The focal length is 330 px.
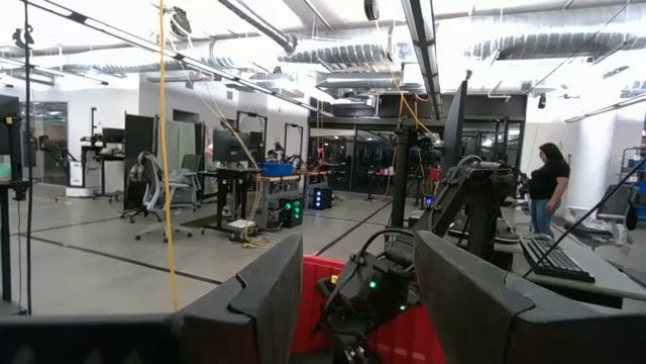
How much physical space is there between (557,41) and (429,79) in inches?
53.79

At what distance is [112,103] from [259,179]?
3.029m

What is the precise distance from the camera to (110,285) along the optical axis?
2504 millimetres

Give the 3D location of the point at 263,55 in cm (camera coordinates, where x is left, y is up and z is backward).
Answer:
(90.8, 191.2, -480.0)

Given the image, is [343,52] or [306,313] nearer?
[306,313]

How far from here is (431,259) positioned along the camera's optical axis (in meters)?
0.089

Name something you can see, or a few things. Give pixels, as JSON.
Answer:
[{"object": "person", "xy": [550, 187]}]

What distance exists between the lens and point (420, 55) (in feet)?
11.018

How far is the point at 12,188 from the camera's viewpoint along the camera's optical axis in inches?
67.96

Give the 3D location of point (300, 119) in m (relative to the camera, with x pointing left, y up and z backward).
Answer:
(0.470, 1.210, -6.079)

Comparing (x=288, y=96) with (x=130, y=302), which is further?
(x=288, y=96)

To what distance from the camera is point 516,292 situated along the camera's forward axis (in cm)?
6.4

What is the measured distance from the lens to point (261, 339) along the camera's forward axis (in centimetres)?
6.2

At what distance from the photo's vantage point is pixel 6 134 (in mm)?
1700

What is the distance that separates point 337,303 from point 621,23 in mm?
4381

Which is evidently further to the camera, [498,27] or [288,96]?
[288,96]

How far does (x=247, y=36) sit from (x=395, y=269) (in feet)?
16.512

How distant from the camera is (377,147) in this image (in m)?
5.969
